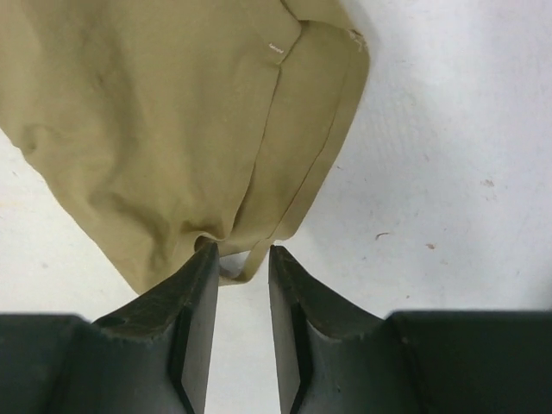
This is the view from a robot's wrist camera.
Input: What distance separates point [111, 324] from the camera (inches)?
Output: 2.7 in
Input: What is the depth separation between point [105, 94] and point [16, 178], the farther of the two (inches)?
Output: 2.0 in
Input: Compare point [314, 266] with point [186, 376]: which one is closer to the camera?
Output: point [186, 376]
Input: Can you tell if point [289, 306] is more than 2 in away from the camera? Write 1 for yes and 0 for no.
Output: 1
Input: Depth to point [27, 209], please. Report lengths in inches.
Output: 8.7 in
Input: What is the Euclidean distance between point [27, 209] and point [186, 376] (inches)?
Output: 8.0 in
